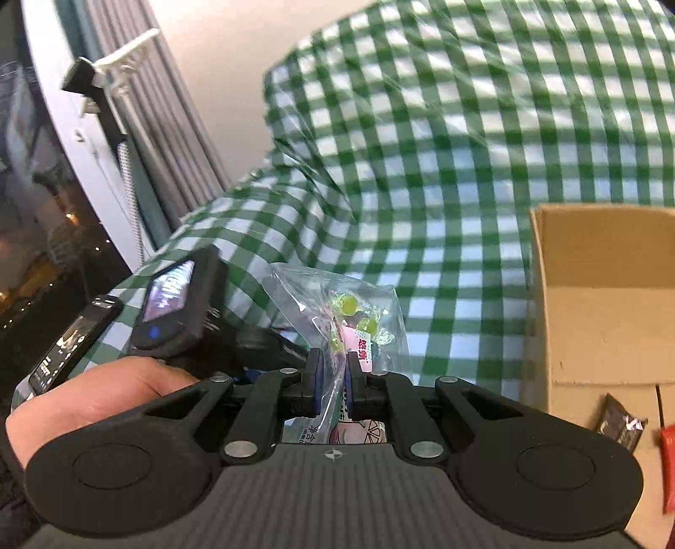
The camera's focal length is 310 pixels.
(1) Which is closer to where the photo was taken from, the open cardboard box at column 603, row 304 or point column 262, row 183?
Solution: open cardboard box at column 603, row 304
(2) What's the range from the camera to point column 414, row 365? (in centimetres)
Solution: 35.5
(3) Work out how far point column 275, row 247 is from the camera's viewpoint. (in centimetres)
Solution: 45.8
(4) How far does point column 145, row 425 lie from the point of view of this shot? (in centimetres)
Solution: 5.7
